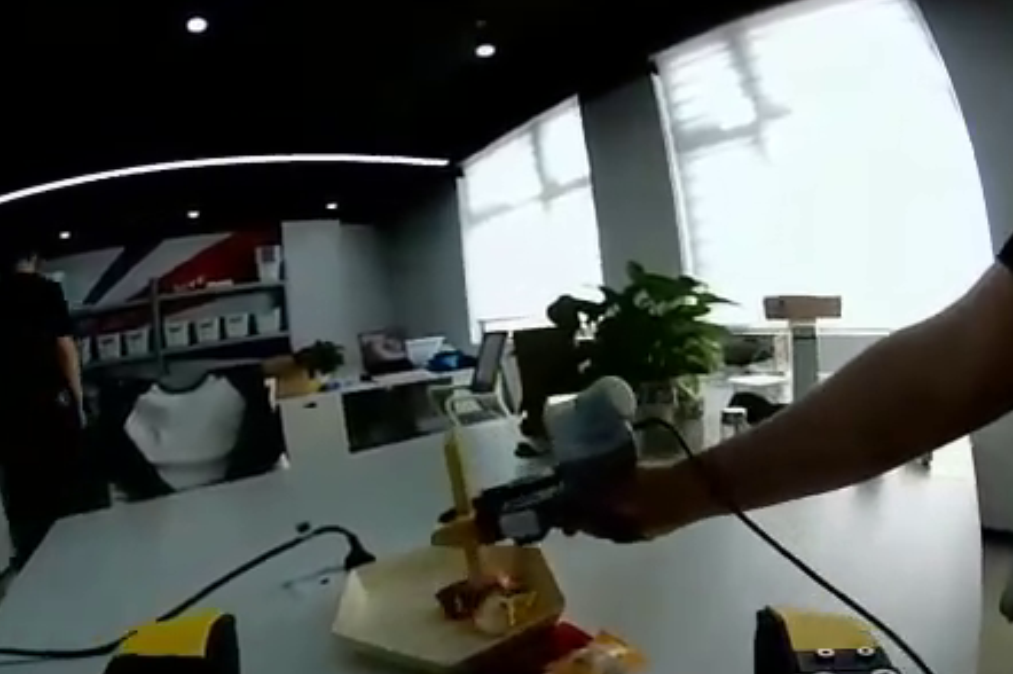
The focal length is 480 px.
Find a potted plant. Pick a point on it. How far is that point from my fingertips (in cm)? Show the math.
Where the fingertips would meet: at (490, 590), depth ≈ 12.4 cm
Potted plant: at (652, 331), depth ≈ 85.7 cm
Ahead = object depth − fingertip depth = 85.7 − 12.4 = 73.3 cm
Right of the fingertips ≈ 28.4 cm
Down from the fingertips ≈ -18.7 cm
Distance = √(ahead² + right² + down²) = √(73.3² + 28.4² + (-18.7)²) = 80.8 cm
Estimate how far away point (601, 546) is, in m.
0.527
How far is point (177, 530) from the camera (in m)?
0.648
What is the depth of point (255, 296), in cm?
436.9
